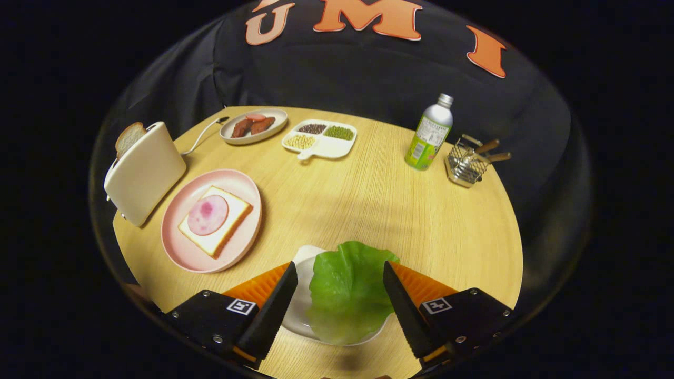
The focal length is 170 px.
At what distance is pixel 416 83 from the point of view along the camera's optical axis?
411 mm

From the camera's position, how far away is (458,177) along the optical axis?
1.009ft

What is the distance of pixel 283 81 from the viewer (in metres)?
0.575

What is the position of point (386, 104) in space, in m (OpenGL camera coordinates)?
(0.159, 0.375, -0.520)

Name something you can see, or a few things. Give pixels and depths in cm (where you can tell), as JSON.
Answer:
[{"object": "pink plate", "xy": [181, 250]}, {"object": "bread slice", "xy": [224, 231], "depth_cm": 19.6}, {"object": "cream toaster", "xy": [145, 171]}, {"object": "green lettuce leaf", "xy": [347, 287], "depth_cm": 13.9}, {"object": "white tray", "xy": [304, 263], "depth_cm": 19.1}]

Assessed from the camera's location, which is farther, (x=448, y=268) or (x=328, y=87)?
(x=328, y=87)

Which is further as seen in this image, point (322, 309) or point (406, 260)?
point (406, 260)

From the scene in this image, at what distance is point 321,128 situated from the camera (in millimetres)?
418

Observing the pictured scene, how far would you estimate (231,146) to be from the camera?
1.224ft

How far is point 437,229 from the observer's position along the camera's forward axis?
0.817 ft

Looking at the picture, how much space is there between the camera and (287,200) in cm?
27.2

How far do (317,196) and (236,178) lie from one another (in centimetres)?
15.3

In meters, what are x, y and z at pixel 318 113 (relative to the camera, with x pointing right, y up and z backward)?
(-0.080, 0.319, -0.520)

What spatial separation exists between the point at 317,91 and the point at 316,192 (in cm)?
56.0

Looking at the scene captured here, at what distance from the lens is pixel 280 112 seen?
18.14 inches

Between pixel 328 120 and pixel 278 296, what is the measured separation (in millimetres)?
517

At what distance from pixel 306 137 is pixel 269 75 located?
0.583 metres

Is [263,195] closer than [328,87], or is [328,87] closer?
[263,195]
